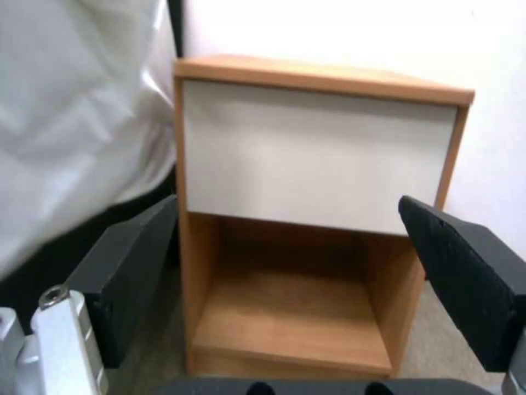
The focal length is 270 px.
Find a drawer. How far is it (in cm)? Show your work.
Location: (274, 154)
Endpoints: (184, 145), (441, 172)
Size in the image = √((441 − 184)² + (172 − 145)²) = 258 px
Physical size ≈ 35.8 cm
Depth = focal length × physical size ÷ size in the image = 270 × 35.8 ÷ 258 = 37.5 cm
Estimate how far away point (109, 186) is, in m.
0.322
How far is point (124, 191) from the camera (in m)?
0.357
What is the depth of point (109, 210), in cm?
33.5
